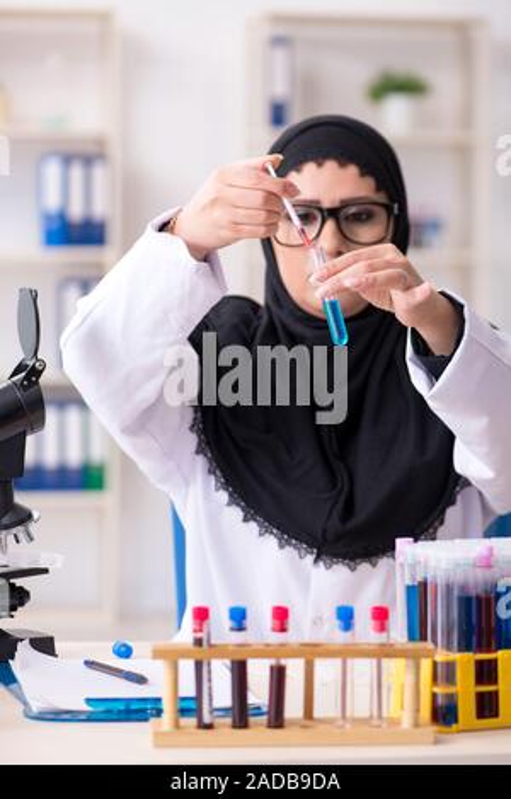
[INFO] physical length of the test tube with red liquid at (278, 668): 0.11 m.
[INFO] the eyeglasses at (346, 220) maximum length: 0.14 m.
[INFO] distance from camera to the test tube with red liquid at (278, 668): 1.71 m.
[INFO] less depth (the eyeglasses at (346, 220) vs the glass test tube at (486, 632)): The glass test tube.
